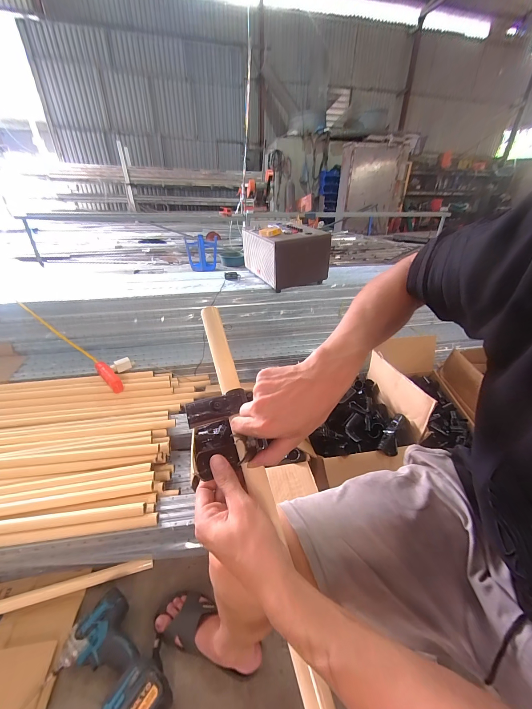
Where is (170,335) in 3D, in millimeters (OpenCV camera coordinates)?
(-436, -86, 1223)

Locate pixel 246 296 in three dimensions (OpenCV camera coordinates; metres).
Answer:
(-0.087, -0.263, 1.203)

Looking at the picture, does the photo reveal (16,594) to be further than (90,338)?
No

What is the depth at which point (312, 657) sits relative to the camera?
0.665 ft

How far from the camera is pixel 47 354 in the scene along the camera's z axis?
1.16 meters

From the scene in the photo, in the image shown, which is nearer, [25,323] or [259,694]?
[259,694]

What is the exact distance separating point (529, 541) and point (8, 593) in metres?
1.03

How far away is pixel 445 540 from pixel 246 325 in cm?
107.5

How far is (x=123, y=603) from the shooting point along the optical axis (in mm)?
630

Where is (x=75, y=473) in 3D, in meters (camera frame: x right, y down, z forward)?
(-0.527, 0.329, 0.743)

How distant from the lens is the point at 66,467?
0.75m

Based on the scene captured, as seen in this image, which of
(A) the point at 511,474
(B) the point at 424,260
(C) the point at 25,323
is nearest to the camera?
(A) the point at 511,474

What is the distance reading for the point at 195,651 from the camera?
1.893 ft

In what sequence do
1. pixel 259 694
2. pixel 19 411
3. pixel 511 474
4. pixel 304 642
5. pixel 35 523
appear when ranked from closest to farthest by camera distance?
pixel 304 642 → pixel 511 474 → pixel 259 694 → pixel 35 523 → pixel 19 411

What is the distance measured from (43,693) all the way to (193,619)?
0.30 m

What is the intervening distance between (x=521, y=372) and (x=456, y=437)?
2.413 ft

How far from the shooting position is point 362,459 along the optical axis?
2.233 ft

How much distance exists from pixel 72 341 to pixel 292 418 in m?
1.21

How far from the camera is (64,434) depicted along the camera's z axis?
86.4cm

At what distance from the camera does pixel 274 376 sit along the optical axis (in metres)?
0.30

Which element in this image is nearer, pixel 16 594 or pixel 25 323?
pixel 16 594

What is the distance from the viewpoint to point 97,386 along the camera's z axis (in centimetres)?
104.7

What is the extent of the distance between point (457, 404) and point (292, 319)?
0.75 metres
